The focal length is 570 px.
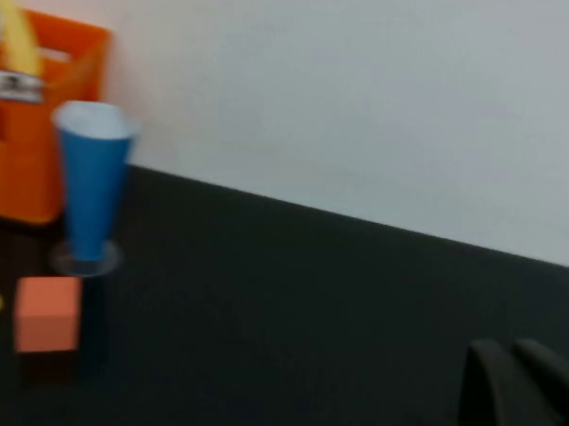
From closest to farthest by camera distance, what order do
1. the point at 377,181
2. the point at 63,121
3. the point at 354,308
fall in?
the point at 63,121, the point at 354,308, the point at 377,181

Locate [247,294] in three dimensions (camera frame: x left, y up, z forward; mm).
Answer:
(32, -70, 492)

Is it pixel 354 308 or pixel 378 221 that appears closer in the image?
pixel 354 308

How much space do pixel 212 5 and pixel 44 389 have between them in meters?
0.35

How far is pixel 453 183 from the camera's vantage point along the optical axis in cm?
61.8

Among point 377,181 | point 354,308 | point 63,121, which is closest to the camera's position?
point 63,121

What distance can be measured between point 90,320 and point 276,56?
294mm

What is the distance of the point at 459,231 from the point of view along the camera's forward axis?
65.1 cm

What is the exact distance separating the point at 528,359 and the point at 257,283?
0.41 meters

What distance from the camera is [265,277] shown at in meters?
0.52

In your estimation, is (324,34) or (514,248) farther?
(514,248)

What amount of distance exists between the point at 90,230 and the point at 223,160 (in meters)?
0.20

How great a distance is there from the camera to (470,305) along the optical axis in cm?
55.1

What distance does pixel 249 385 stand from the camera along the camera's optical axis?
0.41 metres

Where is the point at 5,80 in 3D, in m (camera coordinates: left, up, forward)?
(0.206, 0.098, 0.429)

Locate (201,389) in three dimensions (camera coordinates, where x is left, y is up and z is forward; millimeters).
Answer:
(58, -123, 399)

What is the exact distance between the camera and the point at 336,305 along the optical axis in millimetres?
506

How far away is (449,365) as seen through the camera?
0.48 metres

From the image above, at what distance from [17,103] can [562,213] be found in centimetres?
54.0

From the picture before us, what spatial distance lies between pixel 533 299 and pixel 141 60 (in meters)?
0.46

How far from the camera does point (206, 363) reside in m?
0.42

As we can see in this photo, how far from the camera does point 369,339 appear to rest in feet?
1.57
